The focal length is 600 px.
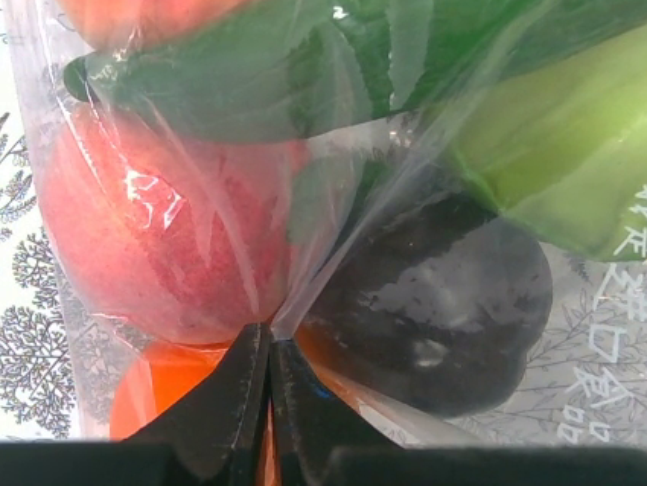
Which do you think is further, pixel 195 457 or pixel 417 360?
pixel 417 360

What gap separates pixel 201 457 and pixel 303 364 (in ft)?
0.149

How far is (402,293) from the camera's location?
0.248 meters

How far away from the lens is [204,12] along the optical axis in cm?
22.3

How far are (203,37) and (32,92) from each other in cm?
6.5

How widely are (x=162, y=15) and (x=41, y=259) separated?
0.102 m

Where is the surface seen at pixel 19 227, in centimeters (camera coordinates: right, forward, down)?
(-11.1, 20.9, -0.6)

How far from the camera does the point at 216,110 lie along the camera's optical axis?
22.0 centimetres

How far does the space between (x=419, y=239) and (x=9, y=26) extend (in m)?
0.166

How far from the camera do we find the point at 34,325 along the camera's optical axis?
222 millimetres

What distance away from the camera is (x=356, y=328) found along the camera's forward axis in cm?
24.9

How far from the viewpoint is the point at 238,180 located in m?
0.219

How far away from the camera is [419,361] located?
0.822 ft

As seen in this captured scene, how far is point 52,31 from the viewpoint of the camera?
7.29 inches

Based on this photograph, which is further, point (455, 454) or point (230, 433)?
point (230, 433)

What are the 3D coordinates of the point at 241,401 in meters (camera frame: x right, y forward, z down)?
(-0.013, 0.092, 0.025)

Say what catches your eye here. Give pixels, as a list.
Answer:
- zip-top bag (393, 189)
- long green pod (408, 22)

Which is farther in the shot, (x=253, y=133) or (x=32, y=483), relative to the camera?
(x=253, y=133)
